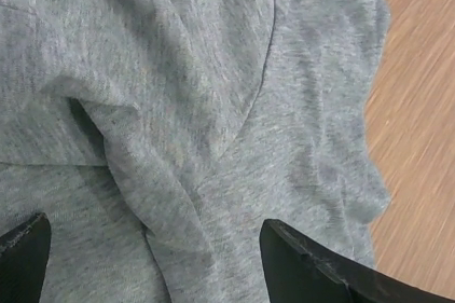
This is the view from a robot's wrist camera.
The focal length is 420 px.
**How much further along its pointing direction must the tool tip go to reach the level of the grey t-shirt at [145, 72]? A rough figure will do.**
0.06 metres.

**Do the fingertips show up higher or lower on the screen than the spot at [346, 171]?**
Lower.

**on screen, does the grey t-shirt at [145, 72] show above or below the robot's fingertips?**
Above.

